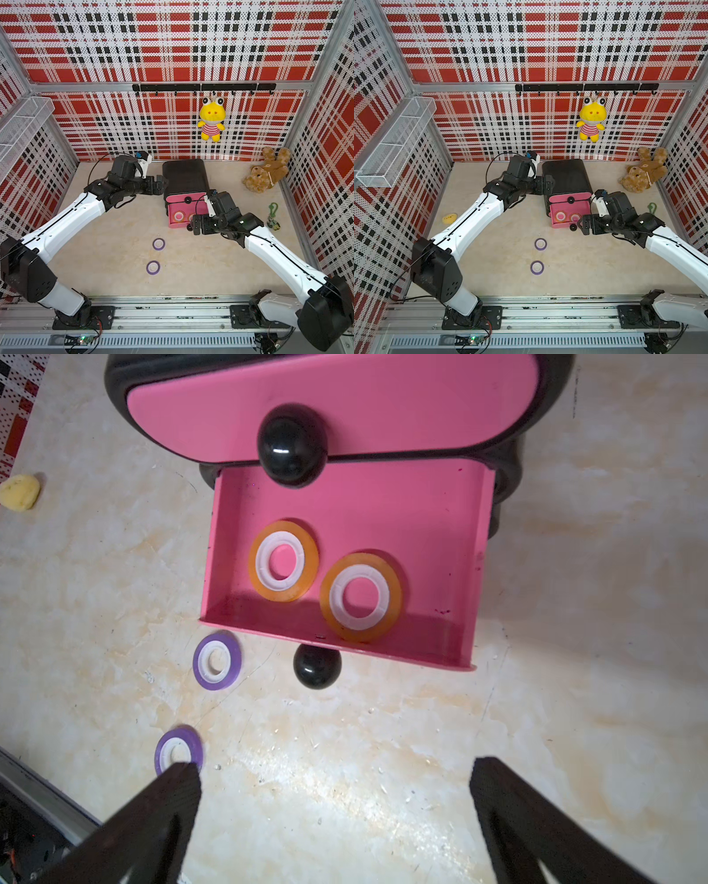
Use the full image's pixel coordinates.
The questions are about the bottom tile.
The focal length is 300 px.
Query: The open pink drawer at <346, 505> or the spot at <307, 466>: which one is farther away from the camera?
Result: the open pink drawer at <346, 505>
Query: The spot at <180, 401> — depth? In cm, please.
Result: around 12.7 cm
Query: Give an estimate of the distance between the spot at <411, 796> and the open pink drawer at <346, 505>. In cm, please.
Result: around 21.6 cm
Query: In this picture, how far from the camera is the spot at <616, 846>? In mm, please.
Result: around 212 mm
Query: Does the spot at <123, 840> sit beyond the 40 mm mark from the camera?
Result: yes
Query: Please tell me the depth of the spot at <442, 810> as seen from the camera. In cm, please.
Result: around 23.9 cm
